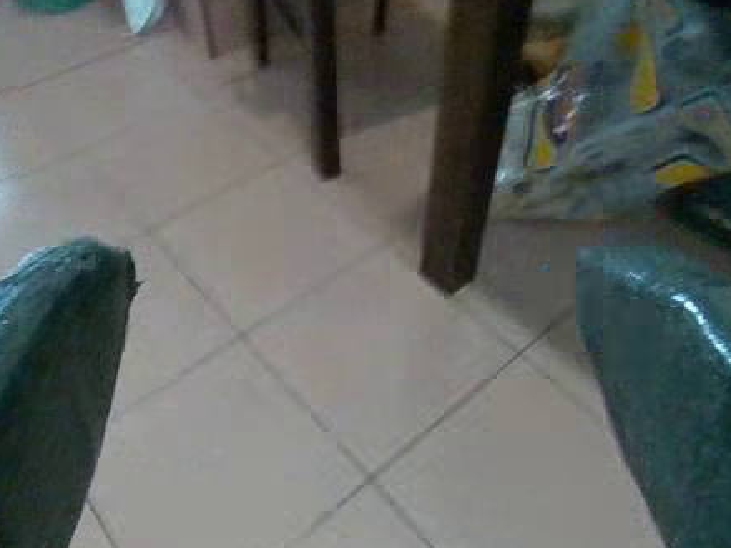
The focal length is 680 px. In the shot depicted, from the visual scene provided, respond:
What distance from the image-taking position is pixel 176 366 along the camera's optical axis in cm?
92.2

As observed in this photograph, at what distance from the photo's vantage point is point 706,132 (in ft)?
3.064

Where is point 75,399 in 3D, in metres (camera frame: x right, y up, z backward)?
(-0.034, -0.015, -0.078)

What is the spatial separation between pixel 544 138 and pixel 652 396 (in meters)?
1.011

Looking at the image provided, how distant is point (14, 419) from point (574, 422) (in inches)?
34.57

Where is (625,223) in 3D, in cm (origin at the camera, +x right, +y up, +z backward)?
(41.2, 8.1, -108.3)

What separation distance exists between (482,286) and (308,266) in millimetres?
262

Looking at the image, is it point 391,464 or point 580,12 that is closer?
point 391,464

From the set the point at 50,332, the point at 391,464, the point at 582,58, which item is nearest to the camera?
the point at 50,332

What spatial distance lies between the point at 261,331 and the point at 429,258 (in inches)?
10.22

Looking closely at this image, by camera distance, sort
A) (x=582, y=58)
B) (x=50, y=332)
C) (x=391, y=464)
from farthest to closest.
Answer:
(x=582, y=58) > (x=391, y=464) > (x=50, y=332)

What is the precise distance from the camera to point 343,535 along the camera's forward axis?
0.787 m

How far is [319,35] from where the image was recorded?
3.122 feet

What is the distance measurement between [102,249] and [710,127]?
100.6 cm

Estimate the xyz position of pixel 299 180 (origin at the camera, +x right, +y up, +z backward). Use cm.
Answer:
(-11.3, 16.1, -114.2)

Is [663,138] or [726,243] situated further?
[726,243]

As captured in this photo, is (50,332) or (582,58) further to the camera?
(582,58)

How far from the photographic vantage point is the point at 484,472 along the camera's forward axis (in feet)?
2.730

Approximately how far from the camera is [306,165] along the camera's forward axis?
1.166 m

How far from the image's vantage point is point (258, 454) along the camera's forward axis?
33.32 inches

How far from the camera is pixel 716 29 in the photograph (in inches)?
37.32

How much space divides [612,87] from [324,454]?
62.8 cm

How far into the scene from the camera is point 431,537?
2.581ft
